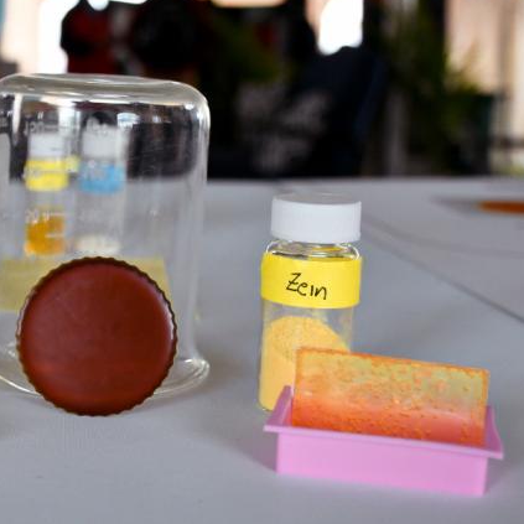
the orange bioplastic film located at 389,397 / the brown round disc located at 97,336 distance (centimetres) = 7.6
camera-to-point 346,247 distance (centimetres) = 40.9
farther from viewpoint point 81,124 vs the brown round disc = point 81,124
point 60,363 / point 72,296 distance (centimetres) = 1.8
